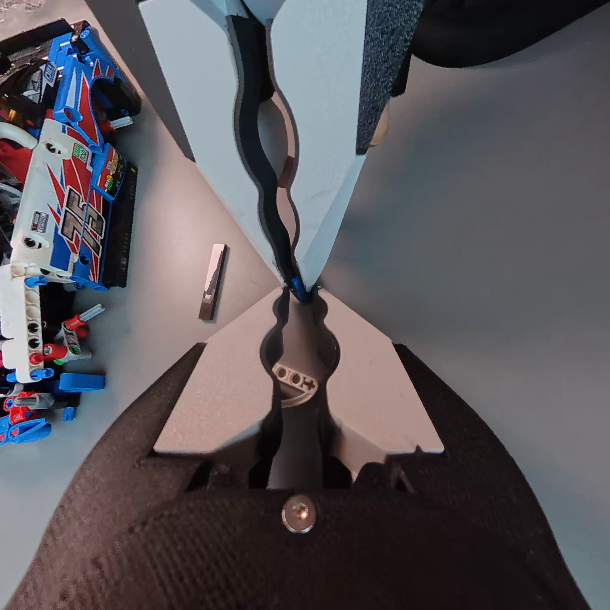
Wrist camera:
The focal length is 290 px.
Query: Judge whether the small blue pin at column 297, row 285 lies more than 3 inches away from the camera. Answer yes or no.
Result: yes
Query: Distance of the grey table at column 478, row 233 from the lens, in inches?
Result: 5.8 inches
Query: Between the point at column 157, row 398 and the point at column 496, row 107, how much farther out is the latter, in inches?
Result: 3.7 inches
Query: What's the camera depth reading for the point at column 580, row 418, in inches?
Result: 4.5 inches
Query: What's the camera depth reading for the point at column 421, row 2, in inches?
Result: 2.7 inches
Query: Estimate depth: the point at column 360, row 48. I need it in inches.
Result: 3.0 inches
